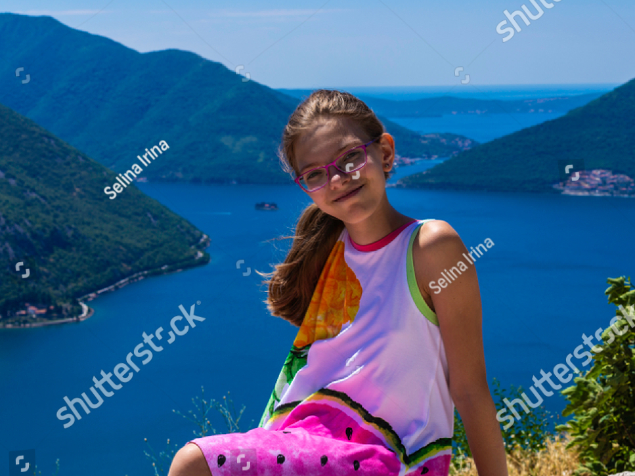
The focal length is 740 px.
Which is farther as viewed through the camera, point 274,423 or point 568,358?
point 568,358

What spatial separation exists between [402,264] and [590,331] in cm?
3865

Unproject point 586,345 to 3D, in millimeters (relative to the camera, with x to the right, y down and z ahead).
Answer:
(1032, 413, 2855)

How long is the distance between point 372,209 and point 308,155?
0.17 meters

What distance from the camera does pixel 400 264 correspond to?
145 centimetres

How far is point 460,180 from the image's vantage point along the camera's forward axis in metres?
55.5

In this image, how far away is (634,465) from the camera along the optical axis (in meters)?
2.64

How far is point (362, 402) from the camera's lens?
1437 millimetres

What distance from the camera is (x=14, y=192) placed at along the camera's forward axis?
50138 mm

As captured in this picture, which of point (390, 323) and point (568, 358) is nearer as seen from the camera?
point (390, 323)

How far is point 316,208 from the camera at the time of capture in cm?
171

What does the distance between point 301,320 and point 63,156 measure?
5862cm

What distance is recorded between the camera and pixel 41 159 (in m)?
55.3

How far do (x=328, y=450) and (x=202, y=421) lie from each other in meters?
2.82

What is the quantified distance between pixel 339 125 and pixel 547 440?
11.9 feet

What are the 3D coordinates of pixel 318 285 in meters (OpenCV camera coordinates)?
(0.00, 0.10, 1.62)

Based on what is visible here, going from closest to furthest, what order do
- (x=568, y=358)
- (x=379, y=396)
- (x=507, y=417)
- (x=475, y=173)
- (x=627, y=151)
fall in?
(x=379, y=396)
(x=568, y=358)
(x=507, y=417)
(x=627, y=151)
(x=475, y=173)

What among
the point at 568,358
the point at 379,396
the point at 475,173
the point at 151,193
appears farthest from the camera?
the point at 151,193

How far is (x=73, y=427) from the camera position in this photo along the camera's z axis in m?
37.4

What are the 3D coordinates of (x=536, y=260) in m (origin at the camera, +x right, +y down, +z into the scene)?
(13.96, 1.46, 47.10)

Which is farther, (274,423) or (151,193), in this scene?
(151,193)

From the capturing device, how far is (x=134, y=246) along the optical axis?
5254 centimetres

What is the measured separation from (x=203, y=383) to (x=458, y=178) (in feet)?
86.3
